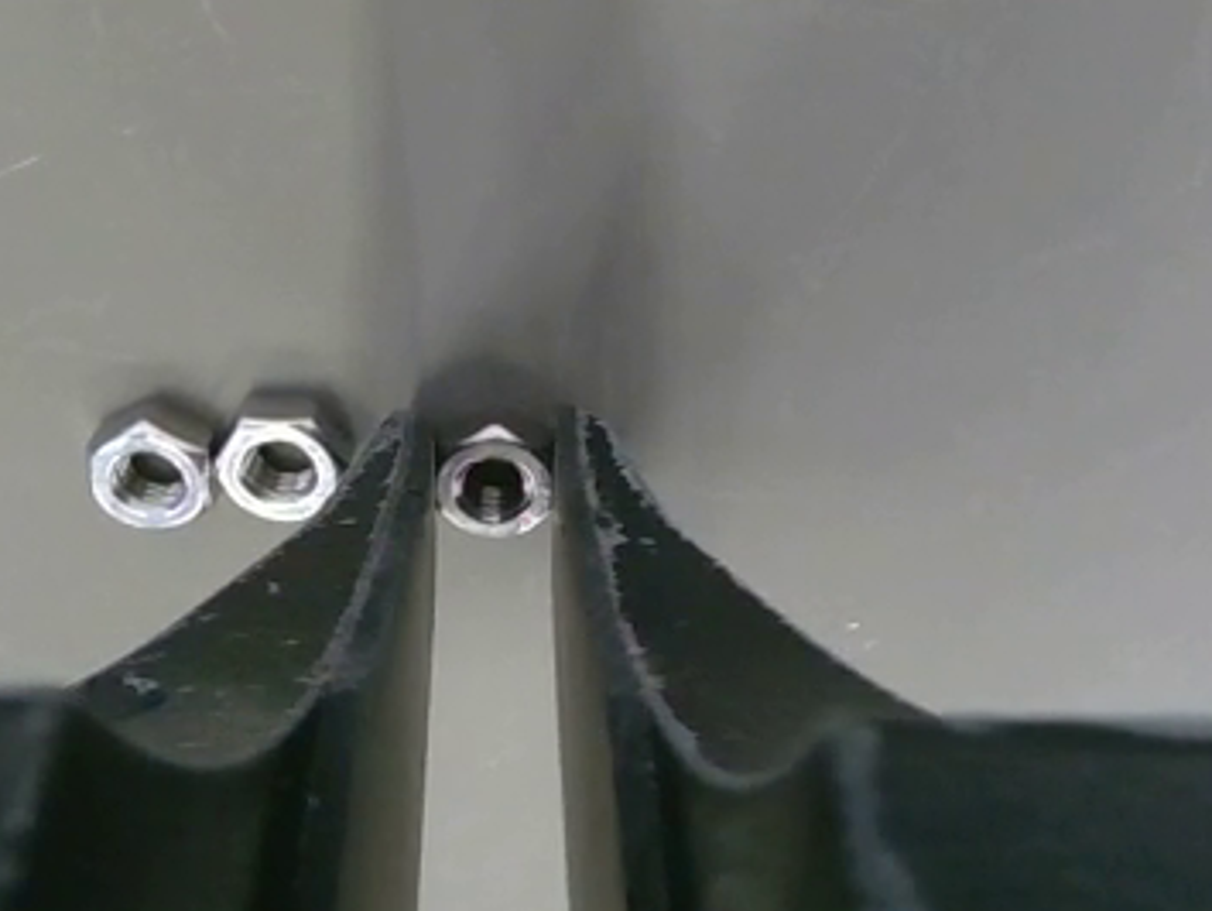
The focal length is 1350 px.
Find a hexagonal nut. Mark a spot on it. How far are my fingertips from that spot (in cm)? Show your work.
Where the fingertips would meet: pixel (496, 443), depth: about 14.9 cm
Hexagonal nut: pixel (145, 453), depth: about 15.3 cm
Ahead = object depth - fingertip depth = 15.3 - 14.9 = 0.4 cm
Right of the fingertips: about -4.0 cm
Down from the fingertips: about 0.2 cm
Straight-line distance = sqrt(ahead^2 + right^2 + down^2) = sqrt(0.4^2 + (-4.0)^2 + 0.2^2) = 4.0 cm
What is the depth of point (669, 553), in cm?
10.1
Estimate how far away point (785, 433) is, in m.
0.150
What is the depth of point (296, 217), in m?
0.139
